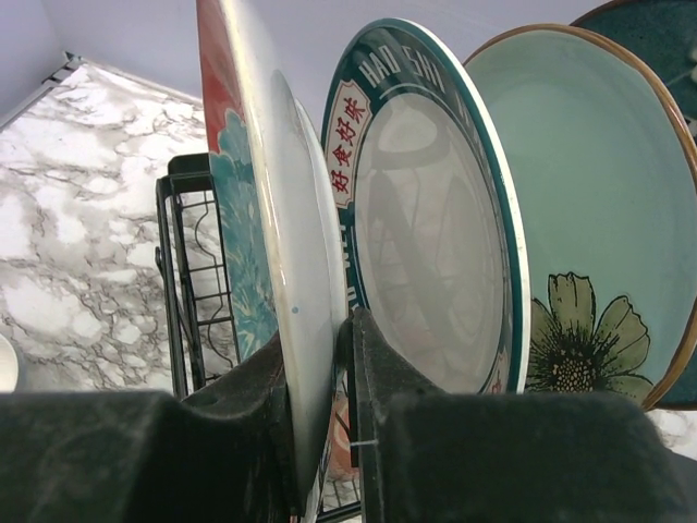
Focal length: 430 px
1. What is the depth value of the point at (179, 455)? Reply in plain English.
The range from the camera to the point at (179, 455) is 3.9 centimetres.
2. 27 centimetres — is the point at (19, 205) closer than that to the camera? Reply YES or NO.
NO
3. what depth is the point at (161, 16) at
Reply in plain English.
The point at (161, 16) is at a depth of 56.1 centimetres.
